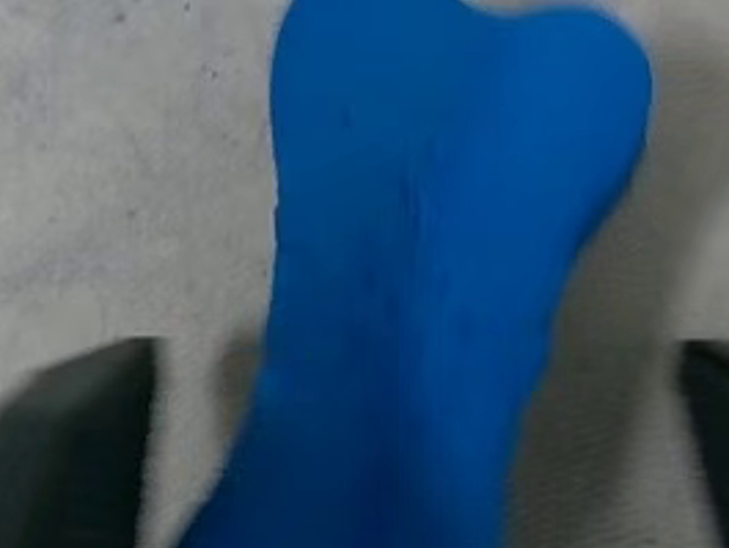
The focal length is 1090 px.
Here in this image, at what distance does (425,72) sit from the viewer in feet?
0.317

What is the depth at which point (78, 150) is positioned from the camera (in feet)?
0.401

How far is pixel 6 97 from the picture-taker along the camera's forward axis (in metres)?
0.124

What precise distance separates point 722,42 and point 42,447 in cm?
7.9

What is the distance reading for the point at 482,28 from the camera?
0.320ft

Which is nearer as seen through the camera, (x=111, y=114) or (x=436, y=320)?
(x=436, y=320)

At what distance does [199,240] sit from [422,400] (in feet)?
0.125

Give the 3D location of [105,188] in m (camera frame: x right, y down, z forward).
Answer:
(-0.029, -0.010, 0.121)

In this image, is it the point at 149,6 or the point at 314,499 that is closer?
the point at 314,499

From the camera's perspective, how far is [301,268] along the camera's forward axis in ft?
0.310

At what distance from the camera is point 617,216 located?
112mm

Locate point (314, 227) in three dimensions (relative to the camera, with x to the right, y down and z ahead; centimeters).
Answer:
(-0.4, -0.4, 9.5)

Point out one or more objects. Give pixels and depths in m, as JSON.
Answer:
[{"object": "eraser", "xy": [425, 395], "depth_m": 0.092}]

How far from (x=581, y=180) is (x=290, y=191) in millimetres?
26

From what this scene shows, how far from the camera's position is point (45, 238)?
12.1cm

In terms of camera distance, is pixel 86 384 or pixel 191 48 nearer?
pixel 86 384

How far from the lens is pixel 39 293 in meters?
0.120
